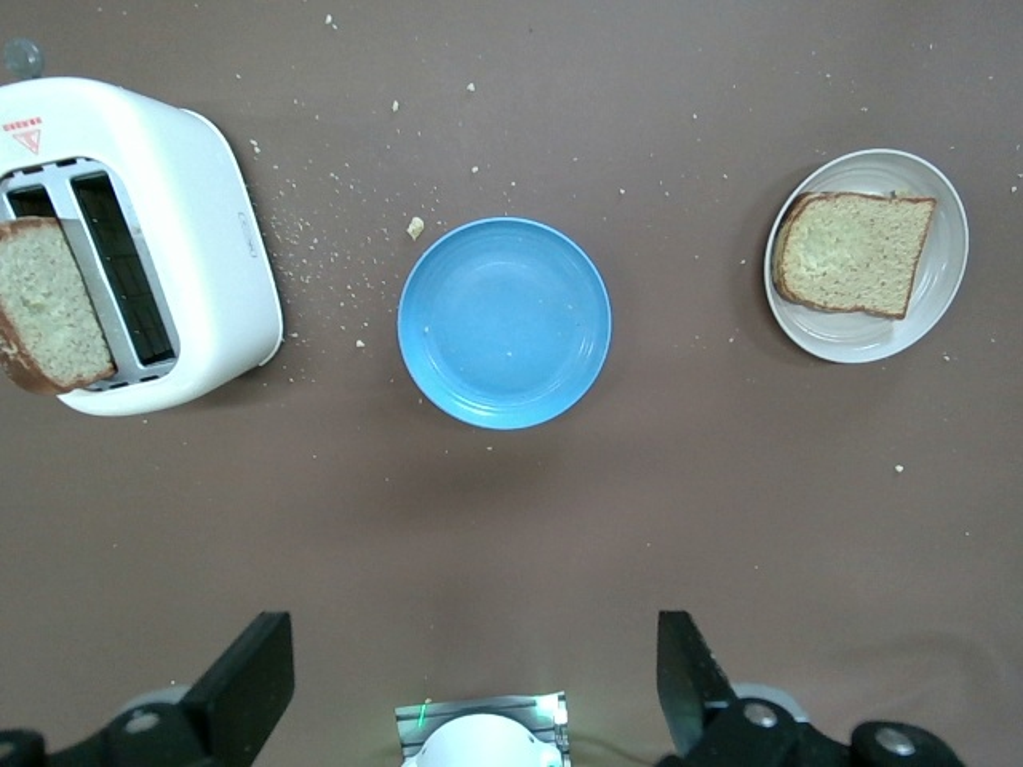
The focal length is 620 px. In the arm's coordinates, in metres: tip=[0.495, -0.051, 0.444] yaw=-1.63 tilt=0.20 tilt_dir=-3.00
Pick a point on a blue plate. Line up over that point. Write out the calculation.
Blue plate: pixel (505, 307)
Spot straight below the gripper: (487, 327)
Gap right in the picture ≈ 0.018 m
Gap up in the picture ≈ 0.018 m
Picture right, in the arm's axes = (cos(yaw), sin(yaw)) = (cos(-1.63), sin(-1.63)) = (-0.059, -0.998)
Picture up, in the arm's axes = (-sin(yaw), cos(yaw)) = (0.998, -0.059)
Move = gap right · picture right + gap up · picture up = 0.018 · (-0.059, -0.998) + 0.018 · (0.998, -0.059) = (0.017, -0.019) m
Target = tip + move = (0.495, -0.051) + (0.017, -0.019) = (0.512, -0.070) m
Length of the move = √(0.017² + (-0.019)²) = 0.025 m
Lined up before moving (within 0.02 m)? 0.025 ≥ 0.02, so no
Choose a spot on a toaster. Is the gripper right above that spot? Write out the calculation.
Toaster: pixel (136, 174)
Spot straight below the gripper: (487, 327)
Gap right in the picture ≈ -0.220 m
Gap up in the picture ≈ 0.134 m
Picture right, in the arm's axes = (cos(yaw), sin(yaw)) = (cos(-1.63), sin(-1.63)) = (-0.059, -0.998)
Picture up, in the arm's axes = (-sin(yaw), cos(yaw)) = (0.998, -0.059)
Move = gap right · picture right + gap up · picture up = -0.220 · (-0.059, -0.998) + 0.134 · (0.998, -0.059) = (0.147, 0.212) m
Target = tip + move = (0.495, -0.051) + (0.147, 0.212) = (0.642, 0.161) m
Length of the move = √(0.147² + 0.212²) = 0.258 m
Lined up (within 0.02 m)? 0.258 ≥ 0.02, so no
